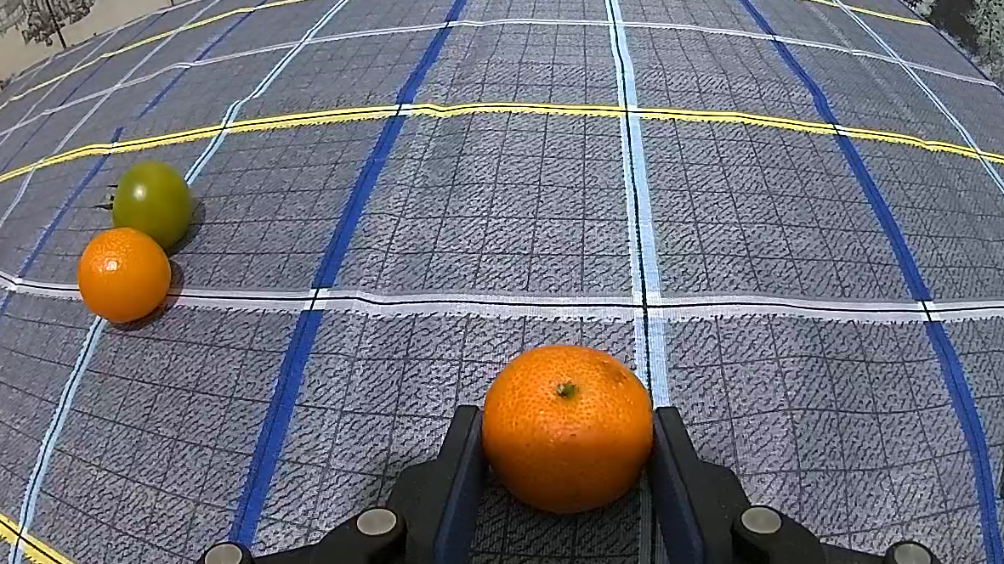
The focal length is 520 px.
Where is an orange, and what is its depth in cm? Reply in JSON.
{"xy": [564, 416], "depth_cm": 10.1}
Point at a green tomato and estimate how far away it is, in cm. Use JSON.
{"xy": [152, 201], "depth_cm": 15.2}
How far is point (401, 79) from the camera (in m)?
0.244
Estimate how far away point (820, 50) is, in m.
0.282
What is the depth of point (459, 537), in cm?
8.2
